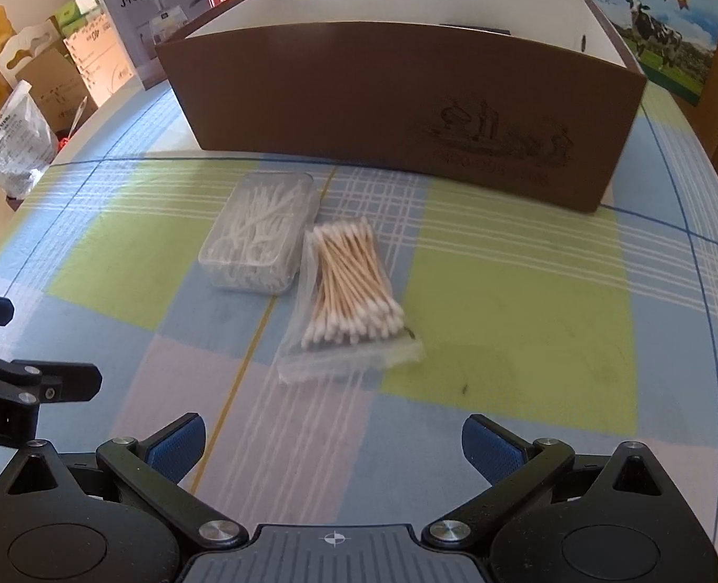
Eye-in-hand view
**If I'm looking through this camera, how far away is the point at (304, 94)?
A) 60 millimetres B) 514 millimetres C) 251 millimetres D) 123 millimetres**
C) 251 millimetres

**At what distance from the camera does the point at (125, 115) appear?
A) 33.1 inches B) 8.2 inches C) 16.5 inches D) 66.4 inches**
C) 16.5 inches

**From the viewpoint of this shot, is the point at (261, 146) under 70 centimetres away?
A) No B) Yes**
B) Yes

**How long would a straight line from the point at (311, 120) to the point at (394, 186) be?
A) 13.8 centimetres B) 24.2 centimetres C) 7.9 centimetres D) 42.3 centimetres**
C) 7.9 centimetres

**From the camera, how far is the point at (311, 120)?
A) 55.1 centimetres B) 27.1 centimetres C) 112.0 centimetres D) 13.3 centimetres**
B) 27.1 centimetres

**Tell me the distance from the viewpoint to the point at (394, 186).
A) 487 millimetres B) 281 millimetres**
B) 281 millimetres

